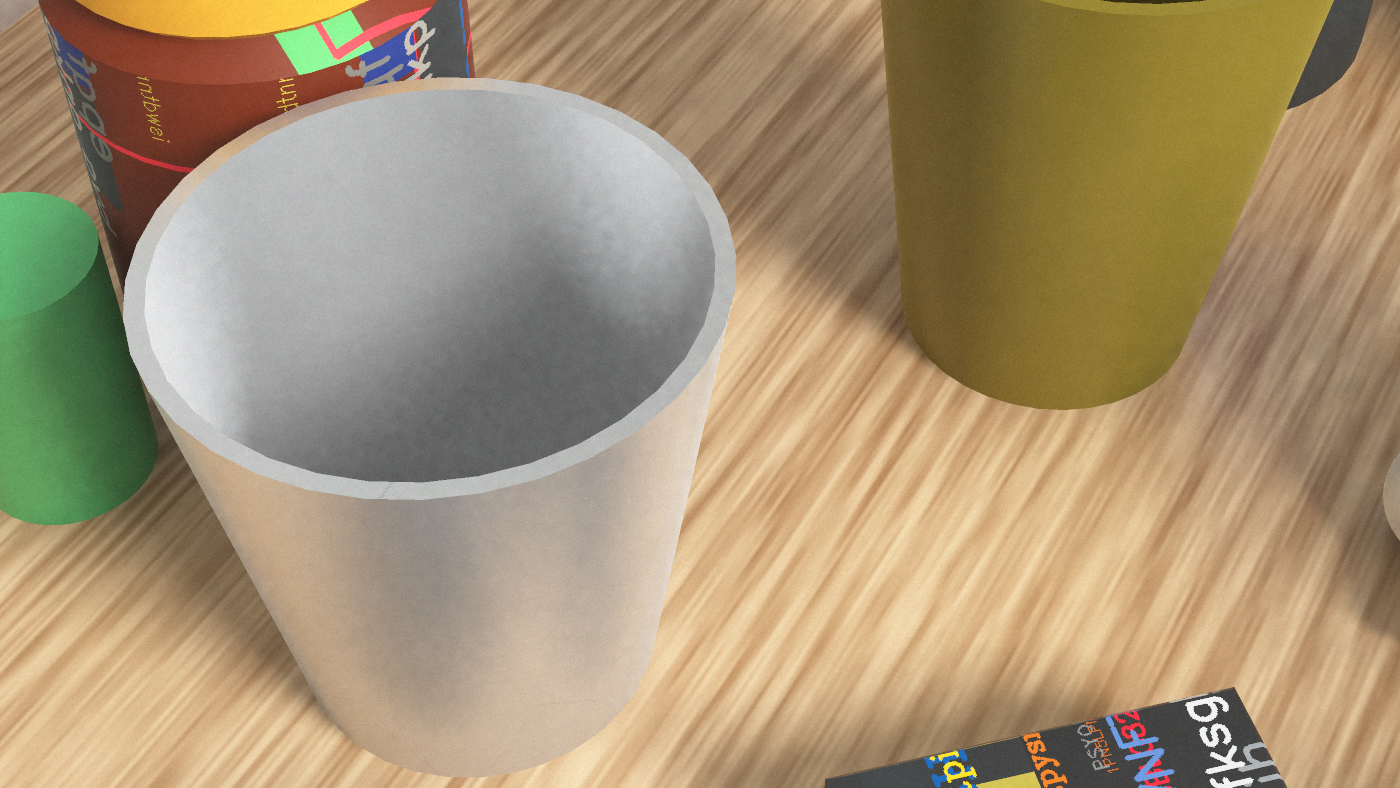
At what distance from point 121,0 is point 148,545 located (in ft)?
0.35

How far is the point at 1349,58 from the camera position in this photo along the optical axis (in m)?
0.46

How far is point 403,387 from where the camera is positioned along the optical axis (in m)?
0.36

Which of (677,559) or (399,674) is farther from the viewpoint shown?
(677,559)

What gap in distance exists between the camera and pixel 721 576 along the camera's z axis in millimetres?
367

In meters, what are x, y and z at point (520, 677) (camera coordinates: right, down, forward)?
(-0.027, 0.043, 0.312)

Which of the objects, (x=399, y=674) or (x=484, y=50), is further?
(x=484, y=50)

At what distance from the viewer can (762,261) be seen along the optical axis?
424 mm

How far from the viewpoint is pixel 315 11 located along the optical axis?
0.32 meters

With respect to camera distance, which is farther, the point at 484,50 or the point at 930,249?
the point at 484,50

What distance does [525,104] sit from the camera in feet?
1.06

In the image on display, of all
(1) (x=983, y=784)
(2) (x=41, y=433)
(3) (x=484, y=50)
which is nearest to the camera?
(1) (x=983, y=784)

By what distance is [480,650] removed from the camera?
0.992 feet

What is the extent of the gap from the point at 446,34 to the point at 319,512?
103mm

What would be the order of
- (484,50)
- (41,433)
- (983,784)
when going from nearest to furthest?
(983,784) → (41,433) → (484,50)

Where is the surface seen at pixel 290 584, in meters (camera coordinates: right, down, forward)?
(-0.059, 0.028, 0.297)

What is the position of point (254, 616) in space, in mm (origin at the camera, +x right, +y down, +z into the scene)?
(-79, 39, 361)

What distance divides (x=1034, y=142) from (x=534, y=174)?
83mm

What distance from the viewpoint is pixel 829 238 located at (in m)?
0.43

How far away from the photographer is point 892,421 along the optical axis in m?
0.39

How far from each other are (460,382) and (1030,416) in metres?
0.11

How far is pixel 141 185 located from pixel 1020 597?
6.60 inches

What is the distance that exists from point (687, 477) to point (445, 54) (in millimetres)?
87
